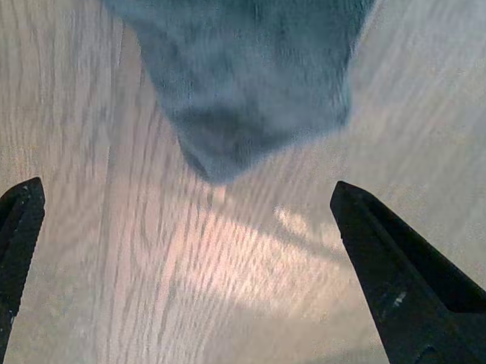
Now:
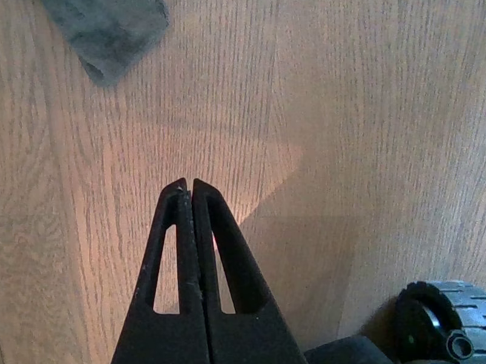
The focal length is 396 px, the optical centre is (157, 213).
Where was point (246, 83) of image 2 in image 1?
[415, 222]
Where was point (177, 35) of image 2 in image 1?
[340, 134]
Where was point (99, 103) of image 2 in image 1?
[185, 185]
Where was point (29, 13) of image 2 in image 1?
[115, 38]
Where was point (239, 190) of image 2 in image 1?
[337, 330]
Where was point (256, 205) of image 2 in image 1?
[352, 349]
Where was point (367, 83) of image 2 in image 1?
out of view
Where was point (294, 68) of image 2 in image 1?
out of view
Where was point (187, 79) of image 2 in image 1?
[327, 193]
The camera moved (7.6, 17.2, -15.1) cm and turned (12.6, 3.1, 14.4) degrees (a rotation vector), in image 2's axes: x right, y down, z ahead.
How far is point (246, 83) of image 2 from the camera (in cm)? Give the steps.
In image 1: (415, 222)
Lens distortion: small
Without the rotation = (415, 222) rotated by (-12.6, -3.1, -14.4) degrees = (393, 247)
Parallax in y = 247 - 83 = 164 px
Pixels from centre = 247 - 213 = 34 px
Depth = (focal length · move down - pixels from centre · move ahead) / parallax = (396 · 17.2 - 34 · (-15.1)) / 164 = (6811.2 - (-513.4)) / 164 = 7324.6 / 164 = 44.7 cm
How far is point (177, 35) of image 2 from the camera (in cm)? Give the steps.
In image 1: (340, 134)
Lens distortion: small
Without the rotation = (340, 134) rotated by (-12.6, -3.1, -14.4) degrees = (296, 184)
Parallax in y = 184 - 35 = 149 px
Pixels from centre = 184 - 213 = -29 px
Depth = (focal length · move down - pixels from centre · move ahead) / parallax = (396 · 17.2 - (-29) · (-15.1)) / 149 = (6811.2 - 437.9) / 149 = 6373.3 / 149 = 42.8 cm
